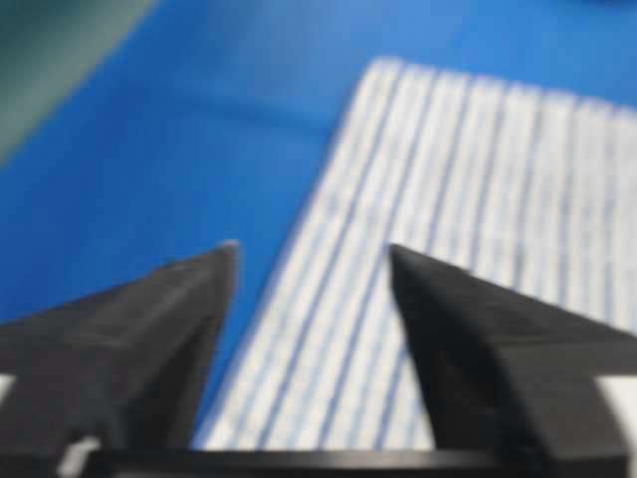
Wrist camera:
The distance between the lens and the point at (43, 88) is 47.8cm.
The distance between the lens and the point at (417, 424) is 32.8cm.
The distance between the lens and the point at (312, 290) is 37.9cm.
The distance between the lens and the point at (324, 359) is 35.0cm.
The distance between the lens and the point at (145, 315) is 10.6cm.
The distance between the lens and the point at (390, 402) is 33.5cm.
